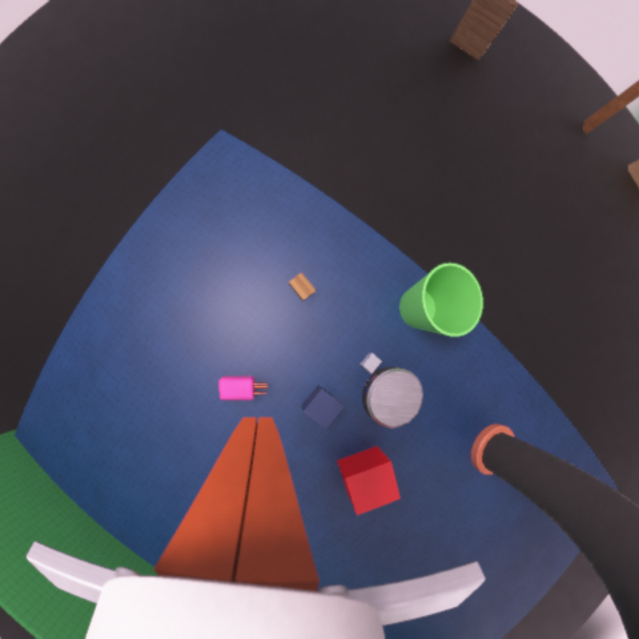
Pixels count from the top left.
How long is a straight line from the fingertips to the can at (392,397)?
33.0 cm
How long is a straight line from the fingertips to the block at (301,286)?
32.6 cm
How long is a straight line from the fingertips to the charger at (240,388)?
29.2 cm
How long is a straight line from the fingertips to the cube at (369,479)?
32.4 cm
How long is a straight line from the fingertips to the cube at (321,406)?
29.4 cm
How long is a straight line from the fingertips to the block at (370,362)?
33.1 cm
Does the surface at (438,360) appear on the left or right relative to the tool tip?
right
